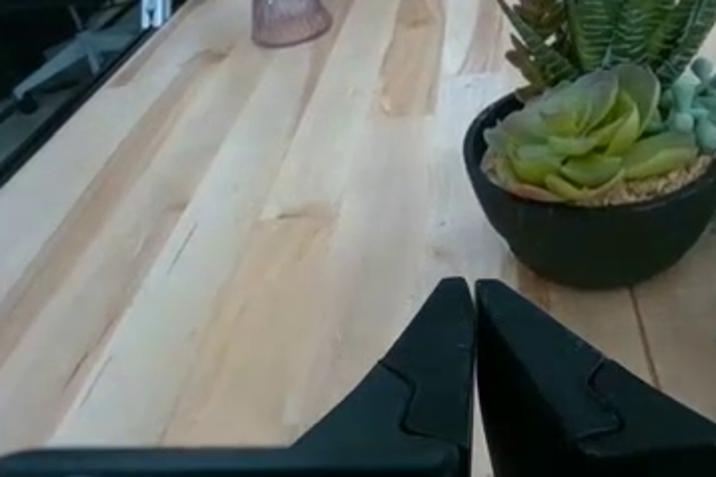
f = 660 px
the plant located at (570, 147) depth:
22.0 cm
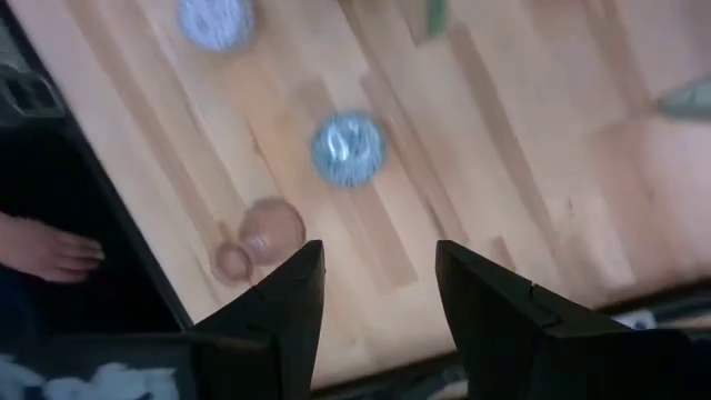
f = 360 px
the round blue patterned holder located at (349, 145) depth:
29.7 cm
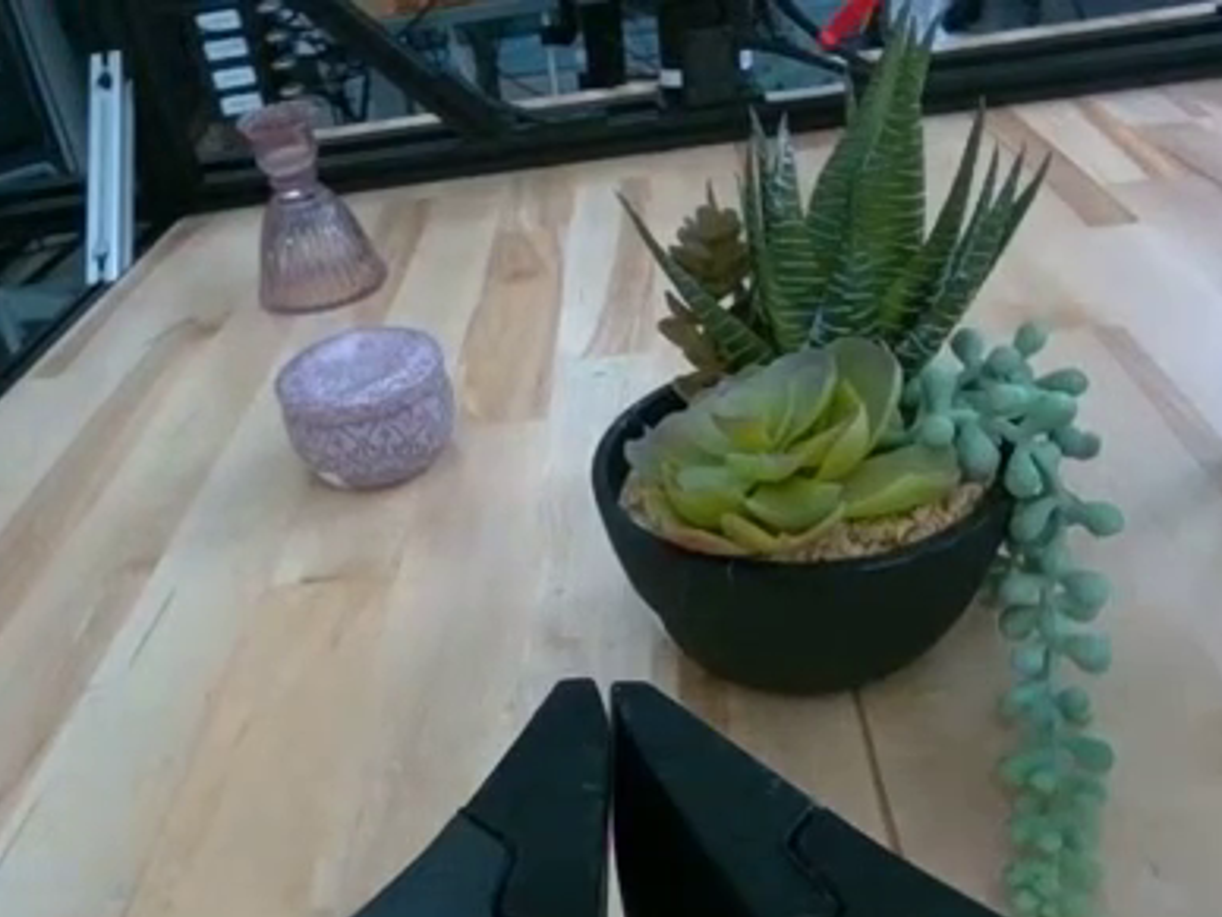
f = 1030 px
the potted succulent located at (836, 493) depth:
21.6 cm
